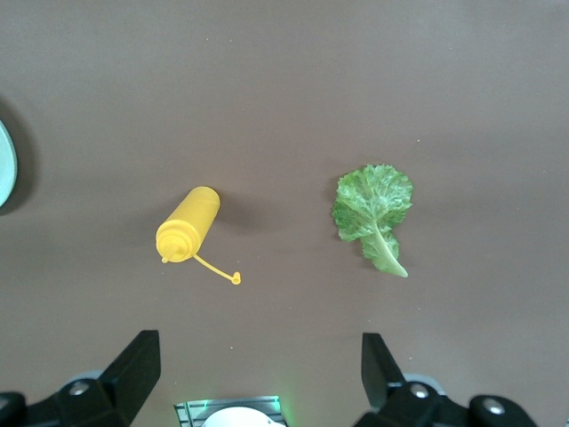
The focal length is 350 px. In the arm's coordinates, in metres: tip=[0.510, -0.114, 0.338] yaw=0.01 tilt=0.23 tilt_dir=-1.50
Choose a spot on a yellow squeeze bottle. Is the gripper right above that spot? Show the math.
Yellow squeeze bottle: pixel (180, 235)
Spot straight below the gripper: (272, 175)
Offset right in the picture ≈ -0.094 m
Offset up in the picture ≈ -0.028 m
Picture right, in the arm's axes = (cos(yaw), sin(yaw)) = (cos(0.01), sin(0.01)) = (1.000, 0.010)
Picture up, in the arm's axes = (-sin(yaw), cos(yaw)) = (-0.010, 1.000)
Move = offset right × picture right + offset up × picture up = -0.094 × (1.000, 0.010) + (-0.028) × (-0.010, 1.000) = (-0.094, -0.029) m
Target = tip + move = (0.510, -0.114) + (-0.094, -0.029) = (0.416, -0.143) m
Length of the move = √((-0.094)² + (-0.029)²) = 0.098 m
Lined up (within 0.02 m)? 0.098 ≥ 0.02, so no
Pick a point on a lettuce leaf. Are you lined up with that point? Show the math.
Lettuce leaf: pixel (372, 204)
Spot straight below the gripper: (272, 175)
Offset right in the picture ≈ 0.139 m
Offset up in the picture ≈ -0.039 m
Picture right, in the arm's axes = (cos(yaw), sin(yaw)) = (cos(0.01), sin(0.01)) = (1.000, 0.010)
Picture up, in the arm's axes = (-sin(yaw), cos(yaw)) = (-0.010, 1.000)
Move = offset right × picture right + offset up × picture up = 0.139 × (1.000, 0.010) + (-0.039) × (-0.010, 1.000) = (0.139, -0.038) m
Target = tip + move = (0.510, -0.114) + (0.139, -0.038) = (0.649, -0.152) m
Length of the move = √(0.139² + (-0.038)²) = 0.144 m
Lined up (within 0.02 m)? 0.144 ≥ 0.02, so no
